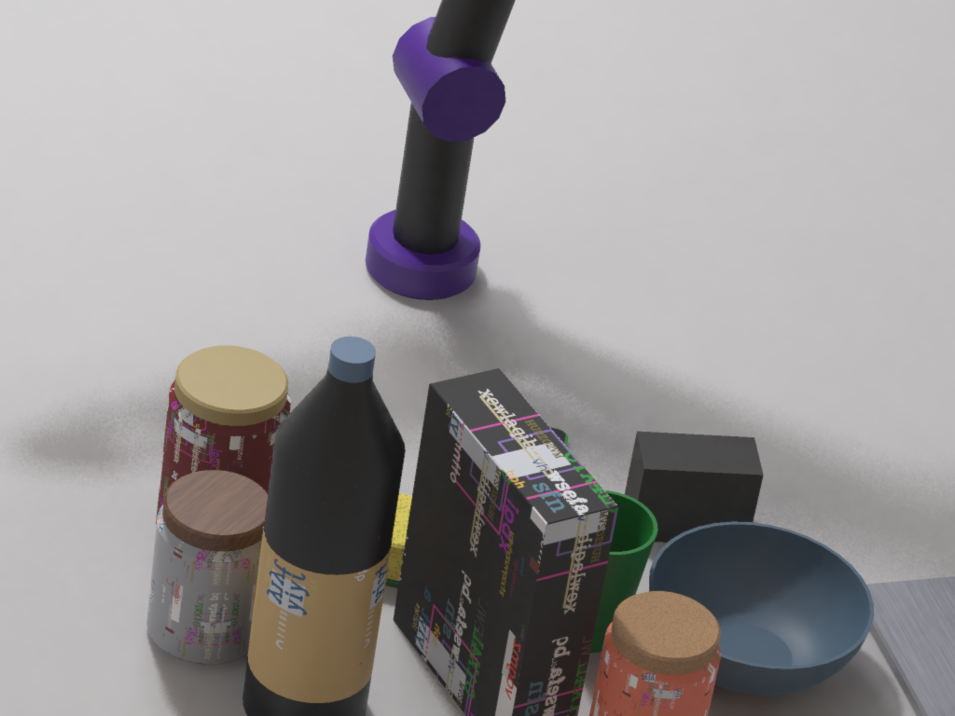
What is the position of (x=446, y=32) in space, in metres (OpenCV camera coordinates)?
(-0.025, -0.257, 2.906)

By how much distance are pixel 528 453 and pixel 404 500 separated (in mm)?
249

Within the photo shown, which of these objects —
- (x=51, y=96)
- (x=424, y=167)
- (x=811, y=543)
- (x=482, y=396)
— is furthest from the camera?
(x=51, y=96)

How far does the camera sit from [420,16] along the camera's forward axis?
11.131 feet

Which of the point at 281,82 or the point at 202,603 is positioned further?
the point at 281,82

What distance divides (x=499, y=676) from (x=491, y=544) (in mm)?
97

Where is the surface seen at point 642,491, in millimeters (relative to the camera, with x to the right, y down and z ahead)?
(124, 101, 2775)

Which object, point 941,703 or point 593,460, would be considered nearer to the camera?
point 941,703

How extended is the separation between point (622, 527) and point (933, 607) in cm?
25.7

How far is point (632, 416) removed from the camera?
2932 mm

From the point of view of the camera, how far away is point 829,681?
269.9cm

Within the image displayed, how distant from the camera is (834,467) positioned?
291.2cm

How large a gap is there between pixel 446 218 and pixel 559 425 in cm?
21.0

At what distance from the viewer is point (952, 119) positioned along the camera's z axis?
11.050ft

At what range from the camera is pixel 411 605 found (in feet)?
8.715

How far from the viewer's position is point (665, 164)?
324.2 cm

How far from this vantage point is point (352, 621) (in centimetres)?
251.0

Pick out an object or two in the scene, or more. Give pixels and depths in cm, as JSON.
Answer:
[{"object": "jar", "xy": [657, 658], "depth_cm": 247.9}, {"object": "bottle", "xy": [325, 545], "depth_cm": 246.3}]
